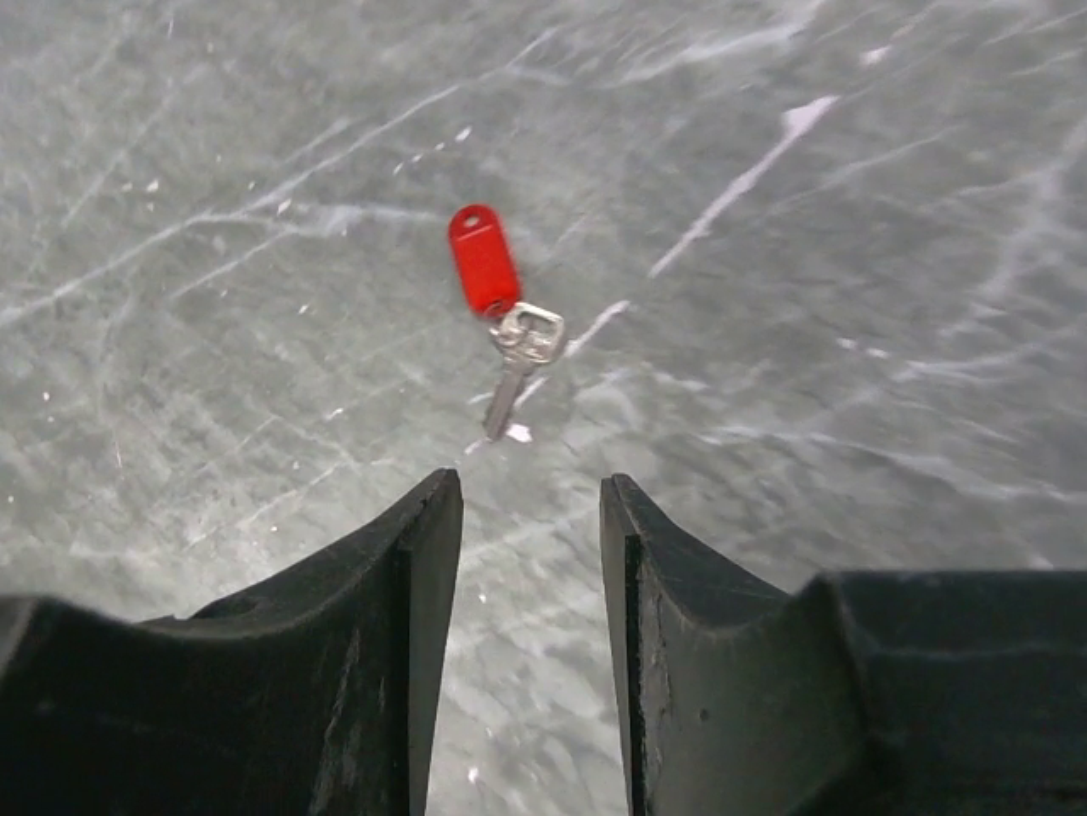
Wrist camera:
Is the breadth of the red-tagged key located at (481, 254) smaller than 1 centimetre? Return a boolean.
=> false
